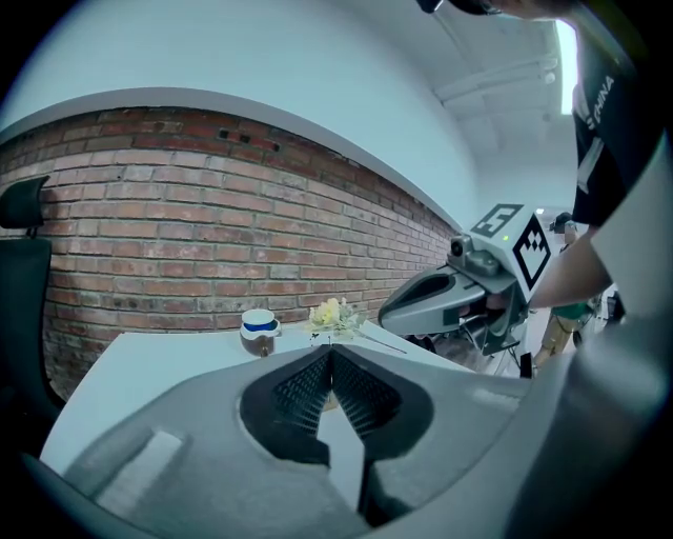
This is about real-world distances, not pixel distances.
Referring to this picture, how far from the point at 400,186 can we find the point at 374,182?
171 millimetres

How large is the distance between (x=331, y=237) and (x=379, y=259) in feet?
1.102

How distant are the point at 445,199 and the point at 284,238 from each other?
1276 millimetres

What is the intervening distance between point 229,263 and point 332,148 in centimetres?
59.0

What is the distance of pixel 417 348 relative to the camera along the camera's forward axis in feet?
1.359

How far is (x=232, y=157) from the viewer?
419 mm

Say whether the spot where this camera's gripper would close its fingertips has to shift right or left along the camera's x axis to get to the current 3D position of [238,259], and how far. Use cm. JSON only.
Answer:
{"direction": "left", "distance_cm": 33.0}

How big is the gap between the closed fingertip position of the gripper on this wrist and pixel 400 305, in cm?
7.9

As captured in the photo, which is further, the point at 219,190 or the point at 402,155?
the point at 402,155

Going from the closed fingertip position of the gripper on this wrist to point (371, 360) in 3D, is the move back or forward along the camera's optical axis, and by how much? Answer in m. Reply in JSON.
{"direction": "back", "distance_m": 0.026}

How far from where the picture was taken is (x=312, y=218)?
620mm

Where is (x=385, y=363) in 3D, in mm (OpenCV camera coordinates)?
(28, 53, 78)

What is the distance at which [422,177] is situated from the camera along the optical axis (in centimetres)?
82.9

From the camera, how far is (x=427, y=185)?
0.875m

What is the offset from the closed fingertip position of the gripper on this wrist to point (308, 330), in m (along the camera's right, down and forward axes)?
(-0.078, 0.118, 0.307)

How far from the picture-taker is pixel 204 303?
435 mm

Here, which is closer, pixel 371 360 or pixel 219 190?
pixel 371 360

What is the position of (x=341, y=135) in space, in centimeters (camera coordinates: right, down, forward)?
(2.6, -48.1, 47.8)

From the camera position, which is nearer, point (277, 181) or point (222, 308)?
point (222, 308)

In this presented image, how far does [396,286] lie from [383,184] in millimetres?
646

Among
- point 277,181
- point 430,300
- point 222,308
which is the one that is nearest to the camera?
point 430,300

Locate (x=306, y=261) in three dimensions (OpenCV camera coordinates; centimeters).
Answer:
(-11.1, -2.5, 63.0)

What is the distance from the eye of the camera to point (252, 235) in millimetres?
504

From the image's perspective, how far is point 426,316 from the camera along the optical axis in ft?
0.435

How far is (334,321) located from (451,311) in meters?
0.361

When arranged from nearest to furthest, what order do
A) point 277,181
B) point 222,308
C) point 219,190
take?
point 219,190 < point 222,308 < point 277,181

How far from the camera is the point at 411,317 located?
13.6cm
